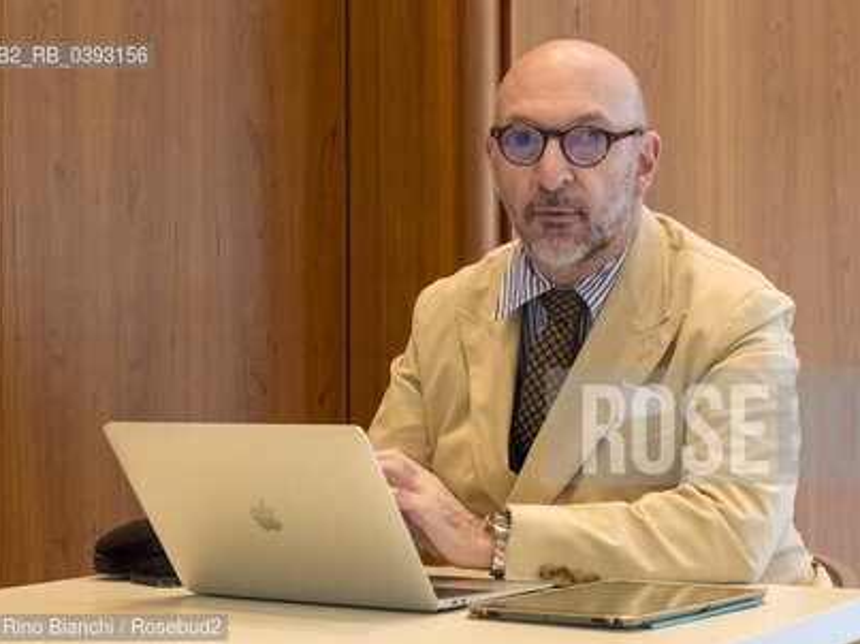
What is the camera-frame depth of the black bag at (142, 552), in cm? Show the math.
Edges: (93, 568), (173, 568)
Physical size across the line of sight ≈ 10.1 cm
Size in the image = 173 - 93 = 80 px
Focal length ≈ 1510 px
Distance = focal length × physical size / size in the image = 1510 × 10.1 / 80 = 190.6 cm
